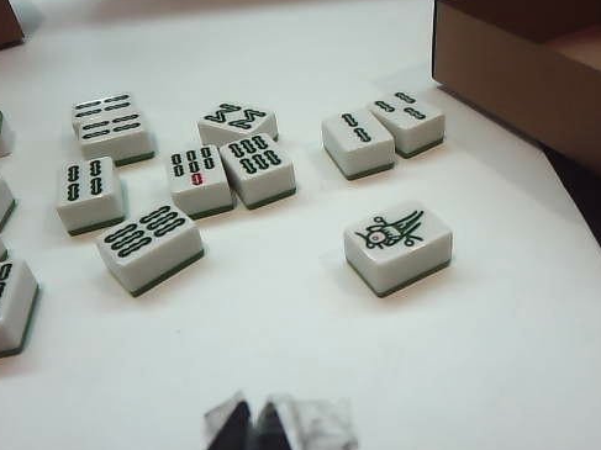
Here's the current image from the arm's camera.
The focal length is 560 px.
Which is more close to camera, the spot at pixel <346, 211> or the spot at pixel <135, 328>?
the spot at pixel <135, 328>
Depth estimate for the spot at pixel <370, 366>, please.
about 9.4 inches
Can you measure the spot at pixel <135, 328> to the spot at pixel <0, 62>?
about 16.2 inches
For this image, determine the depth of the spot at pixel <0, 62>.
about 21.7 inches
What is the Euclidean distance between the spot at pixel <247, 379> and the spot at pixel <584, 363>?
about 5.4 inches
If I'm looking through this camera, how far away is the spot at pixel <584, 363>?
about 9.0 inches
